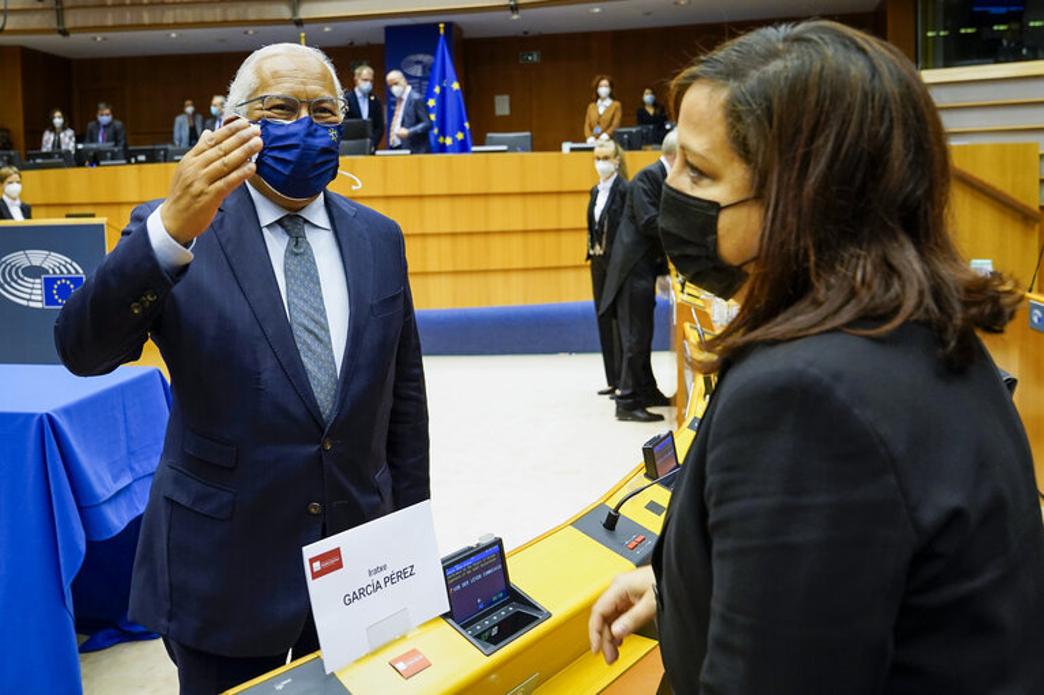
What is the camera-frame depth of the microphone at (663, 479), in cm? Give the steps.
Edge pixels: (604, 528), (679, 465)
True size parallel to the image plane: about 18.8 cm
Size in pixels = sqrt((679 - 604)^2 + (528 - 465)^2) = 98 px
Focal length: about 850 px
Depth = focal length * true size / size in pixels = 850 * 18.8 / 98 = 163.1 cm
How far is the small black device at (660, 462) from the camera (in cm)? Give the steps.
Edge pixels: (659, 434), (670, 487)
True size parallel to the image plane: about 11.9 cm
Size in pixels = sqrt((670 - 659)^2 + (487 - 434)^2) = 54 px
Depth = focal length * true size / size in pixels = 850 * 11.9 / 54 = 187.3 cm
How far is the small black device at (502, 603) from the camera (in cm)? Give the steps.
Edge pixels: (454, 552), (513, 641)
True size parallel to the image plane: about 16.1 cm
Size in pixels = sqrt((513 - 454)^2 + (641 - 552)^2) = 107 px
Depth = focal length * true size / size in pixels = 850 * 16.1 / 107 = 127.9 cm
